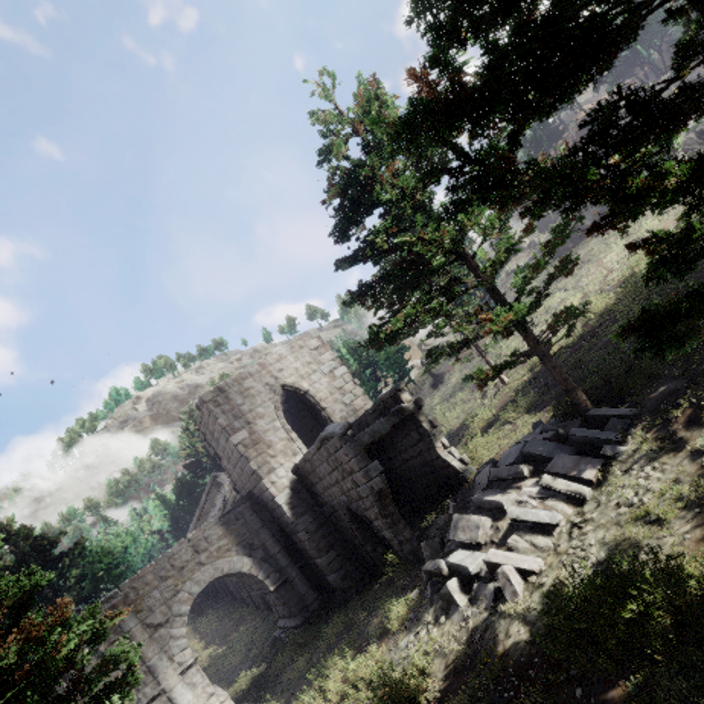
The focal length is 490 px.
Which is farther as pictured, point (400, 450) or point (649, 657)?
point (400, 450)

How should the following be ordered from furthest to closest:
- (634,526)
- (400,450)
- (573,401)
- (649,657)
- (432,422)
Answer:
(400,450) → (432,422) → (573,401) → (634,526) → (649,657)

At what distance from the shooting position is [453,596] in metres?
10.2

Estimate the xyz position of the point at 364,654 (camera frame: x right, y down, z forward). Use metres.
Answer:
(0.37, 8.39, 12.90)

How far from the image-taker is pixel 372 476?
1392 centimetres

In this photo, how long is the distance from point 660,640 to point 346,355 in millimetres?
63817

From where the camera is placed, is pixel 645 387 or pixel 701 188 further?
pixel 645 387

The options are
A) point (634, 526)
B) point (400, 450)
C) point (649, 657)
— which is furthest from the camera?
point (400, 450)

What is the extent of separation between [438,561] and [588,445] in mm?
4607

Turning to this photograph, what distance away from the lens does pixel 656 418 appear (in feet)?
32.1

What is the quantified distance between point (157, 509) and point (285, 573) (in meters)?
46.1

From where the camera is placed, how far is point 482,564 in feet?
33.5

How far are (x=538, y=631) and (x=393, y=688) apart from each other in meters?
3.42

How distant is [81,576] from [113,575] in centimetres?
1117

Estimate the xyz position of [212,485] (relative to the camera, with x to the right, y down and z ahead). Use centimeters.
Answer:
(-1189, 1158, 4188)

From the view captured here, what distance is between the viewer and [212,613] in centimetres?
3227

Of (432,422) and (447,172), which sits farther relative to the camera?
(432,422)

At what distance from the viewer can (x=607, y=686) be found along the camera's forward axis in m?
5.59

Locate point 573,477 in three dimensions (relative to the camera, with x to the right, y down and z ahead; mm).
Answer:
(4761, 2708, 10024)

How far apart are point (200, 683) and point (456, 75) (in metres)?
20.5

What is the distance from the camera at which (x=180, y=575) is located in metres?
18.6

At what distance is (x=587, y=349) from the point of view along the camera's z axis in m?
17.7

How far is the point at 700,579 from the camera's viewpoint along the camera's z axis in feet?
17.5
